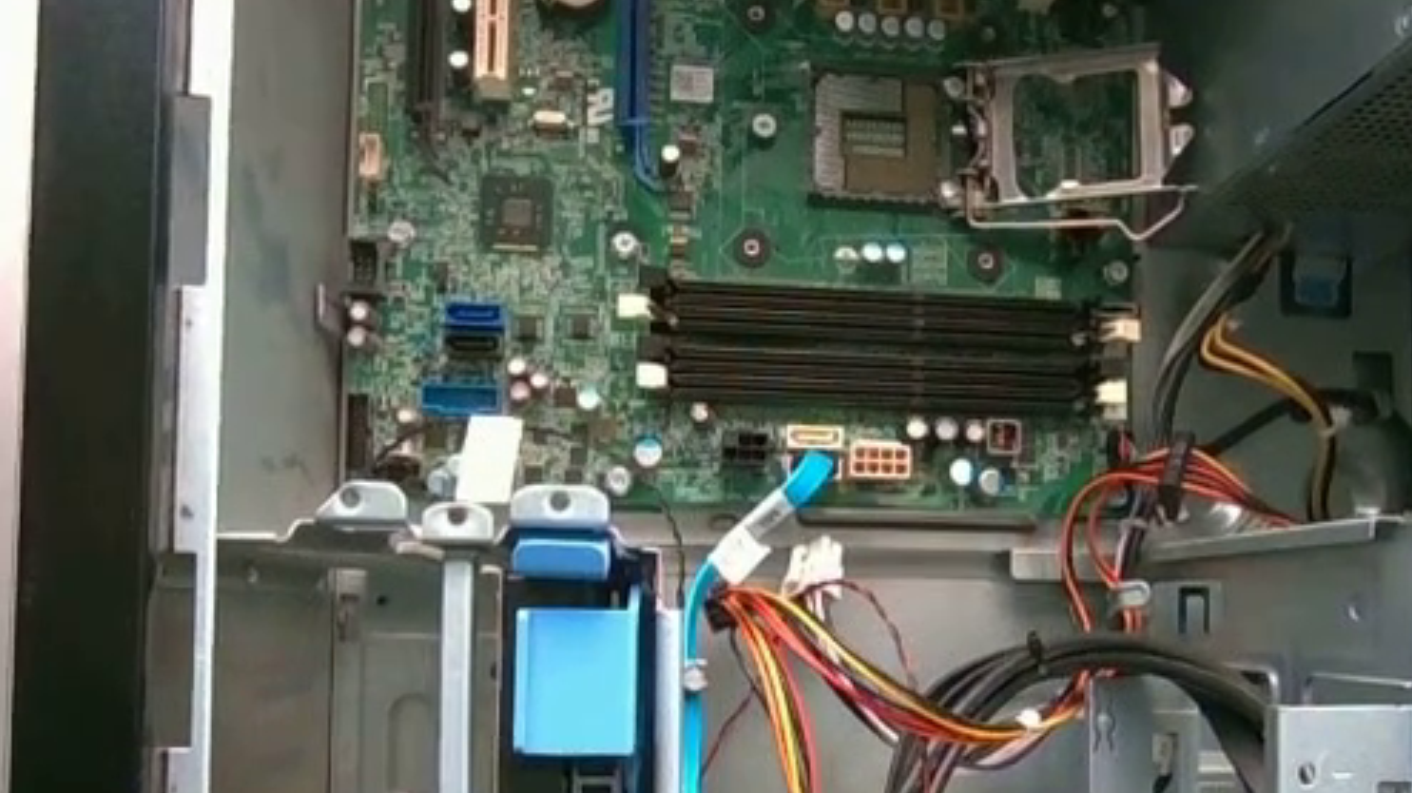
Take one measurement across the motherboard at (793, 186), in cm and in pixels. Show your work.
Physical span ≈ 24.3 cm
Edge pixels: (356, 174), (1154, 197)
Apparent span = √((1154 − 356)² + (197 − 174)²) = 798 px
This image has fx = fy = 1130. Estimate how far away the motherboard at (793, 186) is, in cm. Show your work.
Distance from the camera = focal length × physical span ÷ apparent span = 1130 × 24.3 ÷ 798 = 34.4 cm
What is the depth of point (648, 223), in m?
0.349
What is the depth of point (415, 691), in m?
0.348
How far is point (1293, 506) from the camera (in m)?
0.385
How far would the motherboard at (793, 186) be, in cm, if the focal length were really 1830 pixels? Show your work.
Distance from the camera = focal length × physical span ÷ apparent span = 1830 × 24.3 ÷ 798 = 55.7 cm
